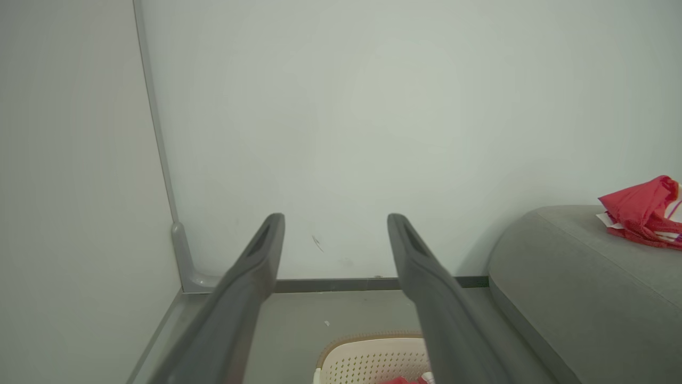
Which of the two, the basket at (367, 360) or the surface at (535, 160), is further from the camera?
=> surface at (535, 160)
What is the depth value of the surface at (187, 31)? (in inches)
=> 18.9
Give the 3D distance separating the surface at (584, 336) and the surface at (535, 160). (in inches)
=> 16.3
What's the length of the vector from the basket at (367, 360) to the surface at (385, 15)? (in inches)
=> 26.6
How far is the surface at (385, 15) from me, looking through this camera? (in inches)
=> 20.0
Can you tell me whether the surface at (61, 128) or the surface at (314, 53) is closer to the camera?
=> surface at (61, 128)
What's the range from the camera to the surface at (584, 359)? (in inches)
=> 18.9
